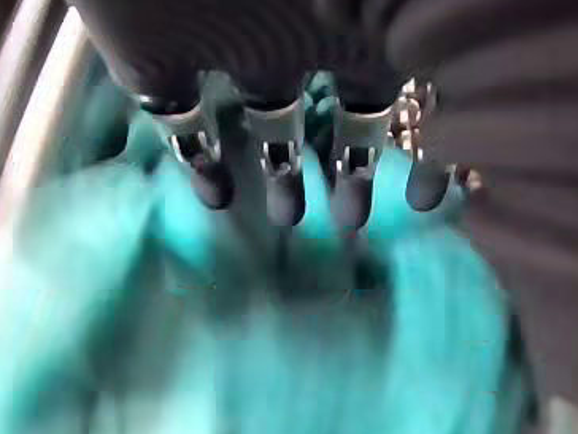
Question: Point column 564, row 204 or point column 237, row 64, which one's closer?
[a] point column 564, row 204
[b] point column 237, row 64
Answer: a

Question: How far does the camera sit from point column 451, row 24?
[a] 6.4 centimeters
[b] 3.0 centimeters
[c] 29.5 centimeters
[d] 13.8 centimeters
Answer: a

Question: I want to know how far point column 572, row 329 is from the camera.
[a] 6.2 centimeters
[b] 3.4 centimeters
[c] 11.1 centimeters
Answer: a

Question: Next: point column 567, row 409 or point column 110, row 16, which is closer to the camera?
[a] point column 567, row 409
[b] point column 110, row 16
Answer: a

Question: How far is point column 534, row 269 from me, looking through this camera?
[a] 4.1 centimeters
[b] 6.2 centimeters
Answer: b

